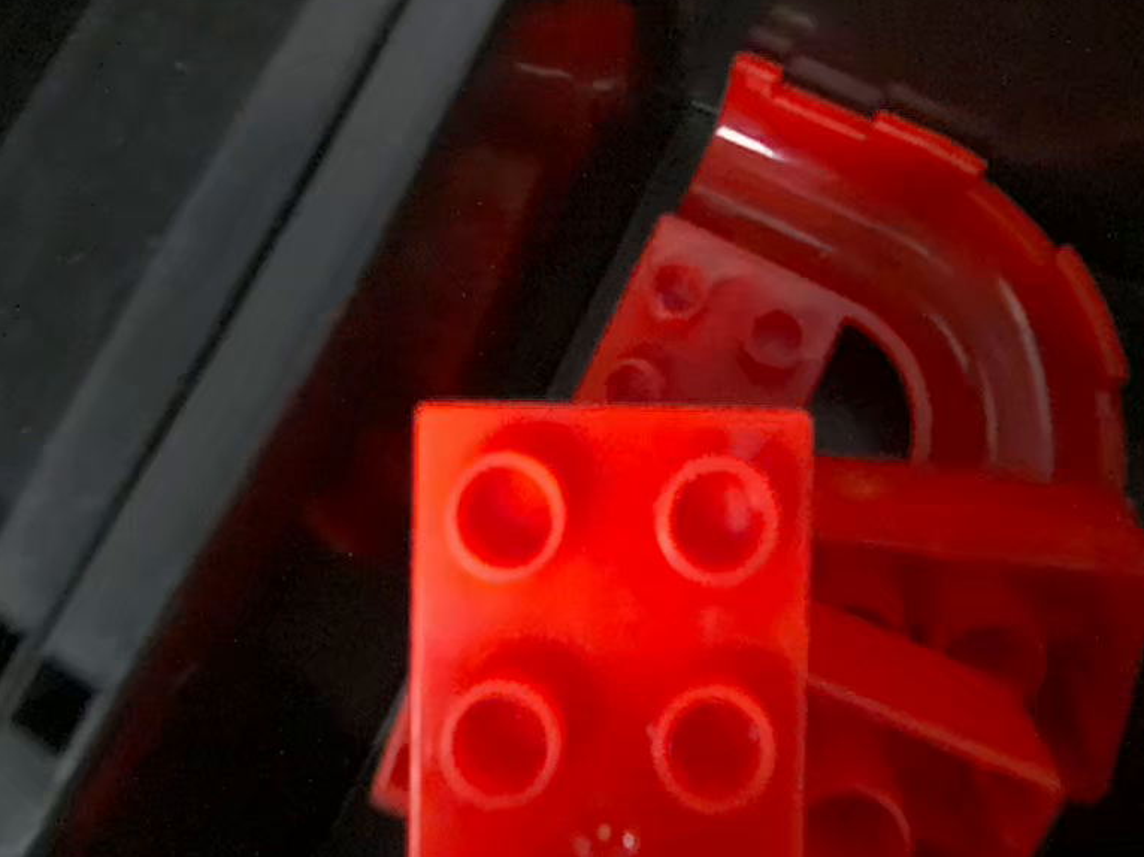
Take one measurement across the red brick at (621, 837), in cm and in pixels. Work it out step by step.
Real size ≈ 3.1 cm
Opposite edges: (406, 834), (803, 840)
Apparent size = √((803 - 406)² + (840 - 834)²) = 397 px
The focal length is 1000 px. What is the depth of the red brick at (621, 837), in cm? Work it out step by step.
Distance from the camera = focal length · real size / apparent size = 1000 · 3.1 / 397 = 7.8 cm
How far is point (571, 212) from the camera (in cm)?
14.6
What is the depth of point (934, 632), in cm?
11.6
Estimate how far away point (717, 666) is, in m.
0.078
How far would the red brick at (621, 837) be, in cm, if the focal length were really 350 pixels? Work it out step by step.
Distance from the camera = focal length · real size / apparent size = 350 · 3.1 / 397 = 2.7 cm
